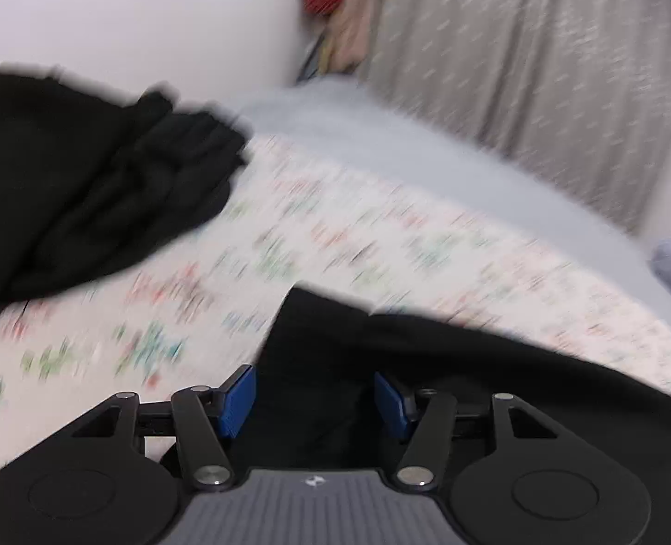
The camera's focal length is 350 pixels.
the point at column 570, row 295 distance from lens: 33.7 cm
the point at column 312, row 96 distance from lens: 83.9 cm
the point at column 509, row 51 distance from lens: 146.6 cm
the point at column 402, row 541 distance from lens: 4.2 cm
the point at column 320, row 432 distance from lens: 13.6 cm
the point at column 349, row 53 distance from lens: 174.1 cm
